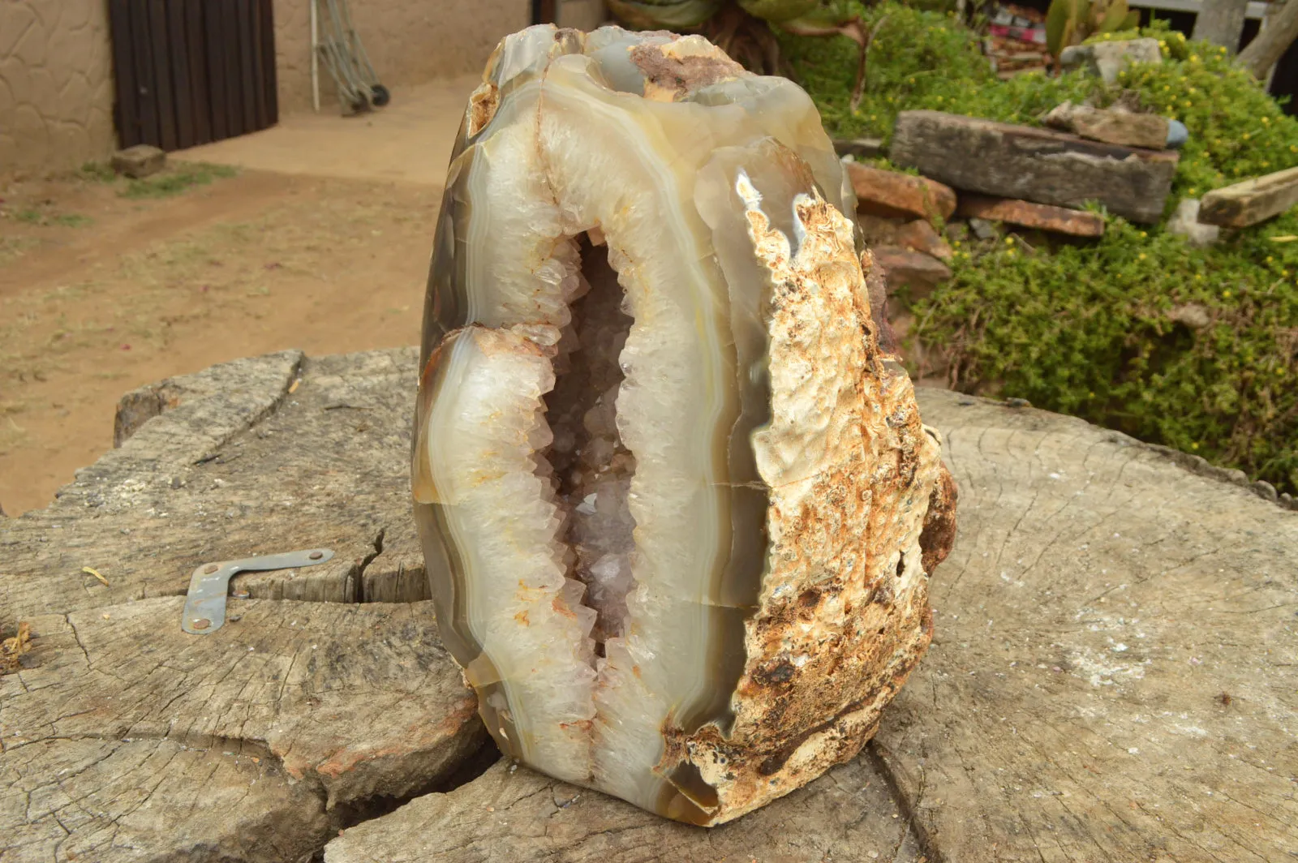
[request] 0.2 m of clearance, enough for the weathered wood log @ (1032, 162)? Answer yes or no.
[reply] yes
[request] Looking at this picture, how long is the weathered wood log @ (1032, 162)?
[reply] 0.42 m
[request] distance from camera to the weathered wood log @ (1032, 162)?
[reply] 2.58 m
